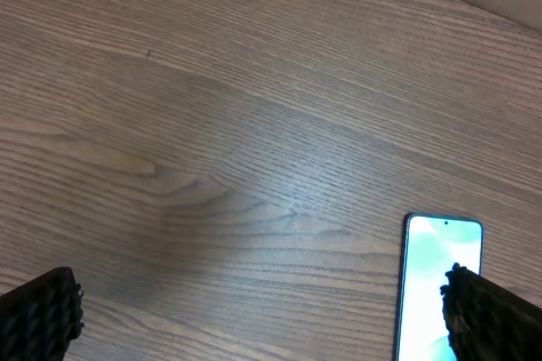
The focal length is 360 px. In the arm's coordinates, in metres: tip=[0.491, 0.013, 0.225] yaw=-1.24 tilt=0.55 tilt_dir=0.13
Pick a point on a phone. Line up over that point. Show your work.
Phone: pixel (441, 238)
Going straight down, the gripper lands at: (219, 221)
Gap right in the picture ≈ 0.205 m
Gap up in the picture ≈ -0.013 m
Picture right, in the arm's axes = (cos(yaw), sin(yaw)) = (cos(-1.24), sin(-1.24)) = (0.325, -0.946)
Picture up, in the arm's axes = (-sin(yaw), cos(yaw)) = (0.946, 0.325)
Move = gap right × picture right + gap up × picture up = 0.205 × (0.325, -0.946) + (-0.013) × (0.946, 0.325) = (0.054, -0.198) m
Target = tip + move = (0.491, 0.013) + (0.054, -0.198) = (0.545, -0.185) m
Distance to move = √(0.054² + (-0.198)²) = 0.205 m
Lined up before moving (within 0.02 m)? 0.205 ≥ 0.02, so no
